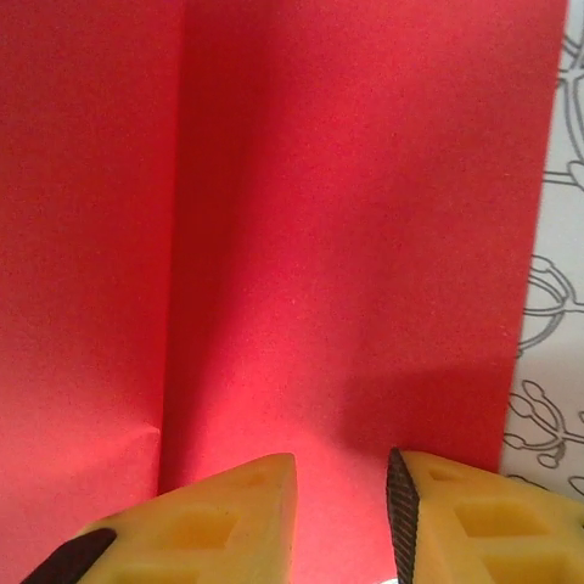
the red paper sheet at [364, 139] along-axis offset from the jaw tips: 0.016 metres.
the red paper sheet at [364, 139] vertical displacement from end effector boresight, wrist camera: 0.061 metres up.
